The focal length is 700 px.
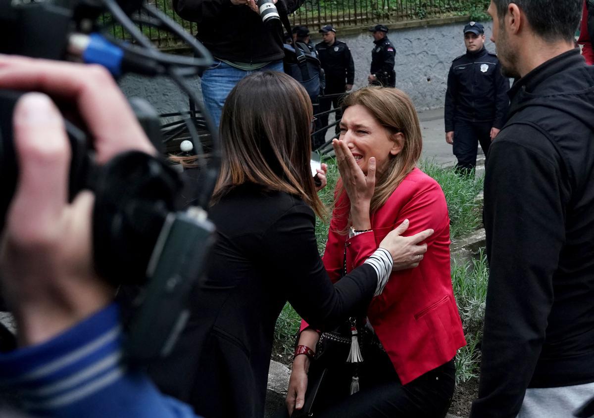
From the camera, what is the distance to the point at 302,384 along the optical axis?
2.71m

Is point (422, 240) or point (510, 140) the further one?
point (422, 240)

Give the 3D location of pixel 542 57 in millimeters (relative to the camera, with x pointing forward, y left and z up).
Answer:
(2100, -734, 455)

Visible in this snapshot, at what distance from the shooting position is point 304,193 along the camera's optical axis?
2.37 metres

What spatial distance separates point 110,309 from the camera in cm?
77

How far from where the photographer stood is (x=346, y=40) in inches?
541

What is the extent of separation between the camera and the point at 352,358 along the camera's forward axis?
269 centimetres

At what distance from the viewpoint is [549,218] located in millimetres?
1880

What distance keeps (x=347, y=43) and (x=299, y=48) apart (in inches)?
333

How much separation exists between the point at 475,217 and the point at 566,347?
369 cm

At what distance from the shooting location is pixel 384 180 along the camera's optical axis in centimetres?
296

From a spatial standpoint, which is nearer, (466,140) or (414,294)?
(414,294)

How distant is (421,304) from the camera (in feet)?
8.84

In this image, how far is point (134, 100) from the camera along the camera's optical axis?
903 mm

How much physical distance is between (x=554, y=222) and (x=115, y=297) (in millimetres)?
1401

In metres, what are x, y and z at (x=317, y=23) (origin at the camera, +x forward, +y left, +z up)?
(12.95, -0.38, 3.42)

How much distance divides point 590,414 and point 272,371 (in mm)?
2008

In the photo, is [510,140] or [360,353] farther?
[360,353]

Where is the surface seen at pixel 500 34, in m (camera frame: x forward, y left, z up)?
(2.19, -0.63, 0.54)

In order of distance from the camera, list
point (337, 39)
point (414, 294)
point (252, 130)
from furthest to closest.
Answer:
point (337, 39), point (414, 294), point (252, 130)

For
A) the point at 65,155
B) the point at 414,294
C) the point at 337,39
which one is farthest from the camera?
the point at 337,39

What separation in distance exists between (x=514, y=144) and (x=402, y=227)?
78cm

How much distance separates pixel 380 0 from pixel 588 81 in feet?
42.9
